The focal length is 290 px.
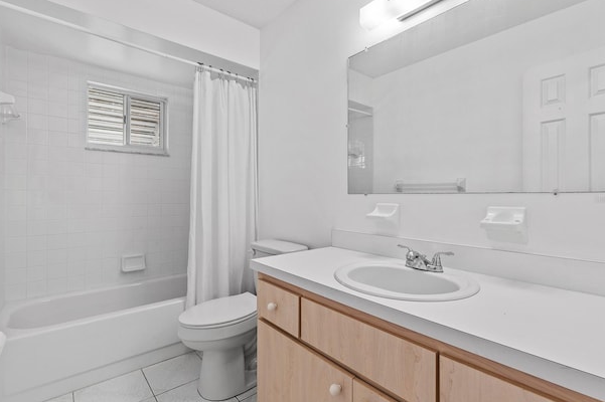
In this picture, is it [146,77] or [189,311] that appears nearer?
[189,311]

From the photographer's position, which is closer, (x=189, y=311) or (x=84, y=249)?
(x=189, y=311)

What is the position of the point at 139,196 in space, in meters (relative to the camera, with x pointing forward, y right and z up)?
(2.69, -1.50, 0.04)

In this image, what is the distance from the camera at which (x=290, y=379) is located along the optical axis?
108 centimetres

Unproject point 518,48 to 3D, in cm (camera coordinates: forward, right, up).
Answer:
(99, 76, 54)

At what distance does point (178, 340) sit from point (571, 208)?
7.43 ft

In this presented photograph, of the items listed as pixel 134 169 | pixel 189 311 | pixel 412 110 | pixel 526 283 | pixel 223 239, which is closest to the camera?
pixel 526 283

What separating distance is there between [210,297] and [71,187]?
4.90ft

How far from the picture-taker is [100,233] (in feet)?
8.22

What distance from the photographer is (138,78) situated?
8.73 ft

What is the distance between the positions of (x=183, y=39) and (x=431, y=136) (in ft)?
5.62

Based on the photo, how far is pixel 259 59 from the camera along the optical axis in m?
2.31

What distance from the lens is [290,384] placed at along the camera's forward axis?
3.55ft

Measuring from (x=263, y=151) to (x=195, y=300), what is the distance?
3.98ft

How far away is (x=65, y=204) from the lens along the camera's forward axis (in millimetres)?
2354

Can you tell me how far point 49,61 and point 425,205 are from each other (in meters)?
2.90

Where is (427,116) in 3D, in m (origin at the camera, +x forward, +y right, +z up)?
(1.26, 0.55, 0.38)

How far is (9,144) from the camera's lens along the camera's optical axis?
6.95 feet

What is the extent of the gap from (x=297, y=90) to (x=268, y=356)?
5.18ft

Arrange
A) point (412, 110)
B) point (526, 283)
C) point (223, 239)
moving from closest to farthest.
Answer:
1. point (526, 283)
2. point (412, 110)
3. point (223, 239)

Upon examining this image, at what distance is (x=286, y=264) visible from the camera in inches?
47.3

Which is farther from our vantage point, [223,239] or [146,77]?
[146,77]

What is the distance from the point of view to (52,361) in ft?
5.29
